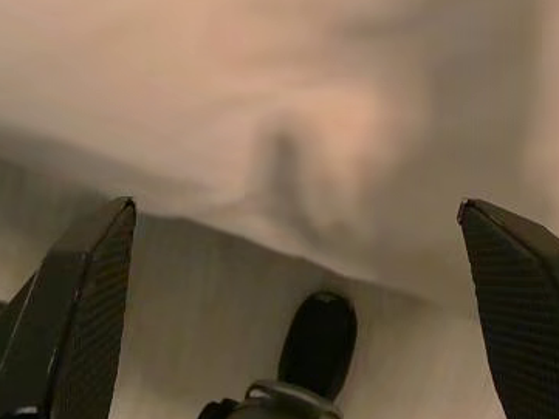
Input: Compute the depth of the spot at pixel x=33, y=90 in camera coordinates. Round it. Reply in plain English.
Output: 27 centimeters, roughly.
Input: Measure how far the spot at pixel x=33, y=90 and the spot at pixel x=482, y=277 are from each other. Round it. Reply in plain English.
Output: I get 23 centimeters.
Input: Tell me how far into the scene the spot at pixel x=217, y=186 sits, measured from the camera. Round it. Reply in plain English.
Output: 27 centimeters, roughly.
